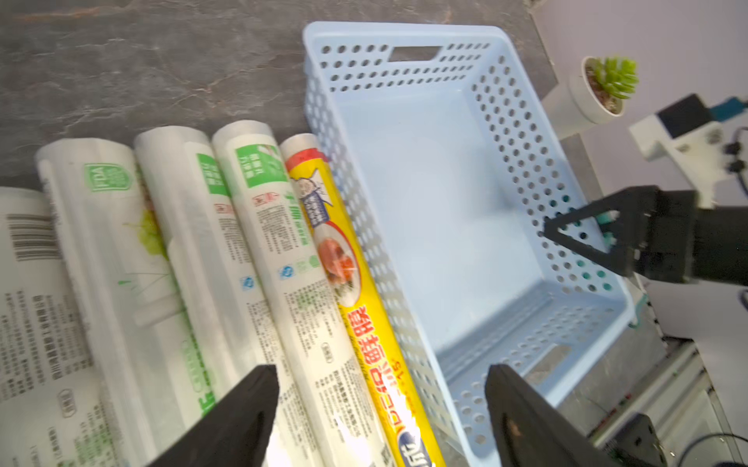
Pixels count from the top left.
the yellow roll at (357, 291) side relative to gripper (left/right): left
the plastic wrap at (256, 250) side relative to gripper (left/right): left
the basket at (521, 133) side relative to gripper (left/right): right
Gripper-view vertical move to the basket at (521, 133): up
forward fingertip travel left to the yellow roll at (357, 291): 106 millimeters
fingertip plane to the plastic wrap at (256, 250): 102 millimeters
